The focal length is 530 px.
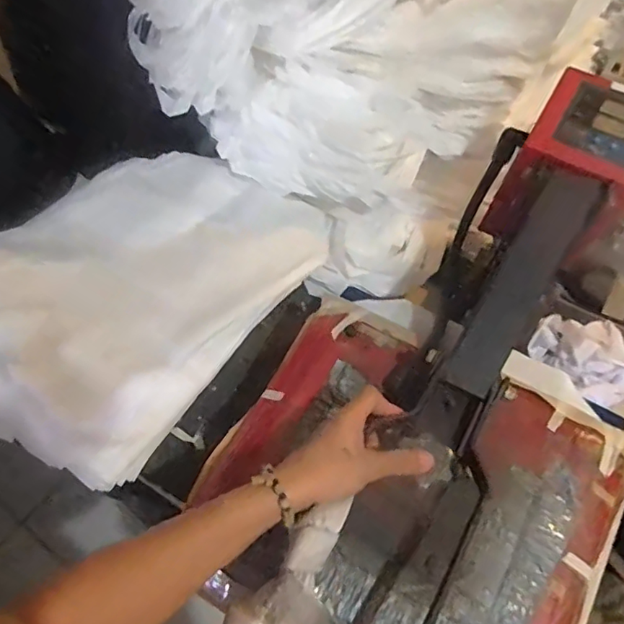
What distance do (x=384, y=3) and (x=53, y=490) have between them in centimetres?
142.4

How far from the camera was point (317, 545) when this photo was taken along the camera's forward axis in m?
0.429

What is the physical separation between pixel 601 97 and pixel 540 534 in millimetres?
462

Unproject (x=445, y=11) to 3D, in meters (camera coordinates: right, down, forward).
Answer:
(0.173, -0.395, 0.757)

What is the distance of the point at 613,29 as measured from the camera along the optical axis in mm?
1676

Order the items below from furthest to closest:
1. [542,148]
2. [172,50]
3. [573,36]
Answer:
1. [573,36]
2. [172,50]
3. [542,148]

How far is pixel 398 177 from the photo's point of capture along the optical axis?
0.774m

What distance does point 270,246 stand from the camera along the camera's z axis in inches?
30.49

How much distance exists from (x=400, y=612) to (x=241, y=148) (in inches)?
26.46

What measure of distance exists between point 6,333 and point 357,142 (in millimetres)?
530

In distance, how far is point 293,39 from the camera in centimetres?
75.7

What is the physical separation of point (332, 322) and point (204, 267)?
0.666 feet

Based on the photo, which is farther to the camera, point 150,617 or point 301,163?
point 301,163

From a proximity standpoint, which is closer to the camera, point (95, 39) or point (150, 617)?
point (150, 617)

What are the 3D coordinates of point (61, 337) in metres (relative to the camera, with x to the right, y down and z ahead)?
(-0.301, 0.031, 0.613)

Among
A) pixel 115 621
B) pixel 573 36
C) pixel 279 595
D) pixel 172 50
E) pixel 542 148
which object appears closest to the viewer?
pixel 115 621

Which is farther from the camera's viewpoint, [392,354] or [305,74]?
[305,74]

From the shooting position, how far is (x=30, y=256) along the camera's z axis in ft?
2.262

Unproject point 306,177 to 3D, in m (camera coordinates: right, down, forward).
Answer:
(-0.011, -0.198, 0.813)

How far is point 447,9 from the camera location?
29.84 inches

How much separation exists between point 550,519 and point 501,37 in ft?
1.952

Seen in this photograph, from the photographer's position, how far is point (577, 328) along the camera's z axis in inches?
32.63

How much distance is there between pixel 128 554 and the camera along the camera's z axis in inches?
15.09
